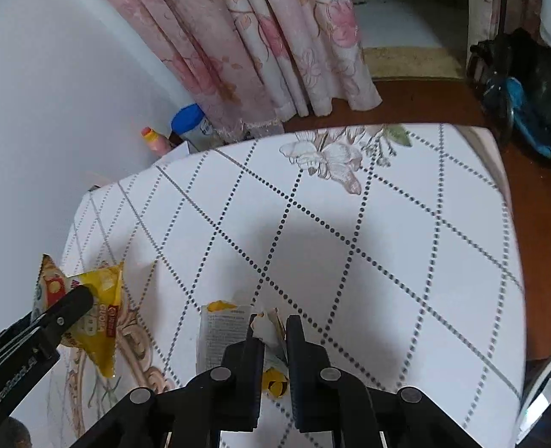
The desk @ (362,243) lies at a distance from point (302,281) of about 5.0 cm.
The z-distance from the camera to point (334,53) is 64.9 cm.
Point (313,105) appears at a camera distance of 82.2 cm.
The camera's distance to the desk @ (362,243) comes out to 17.6 cm.
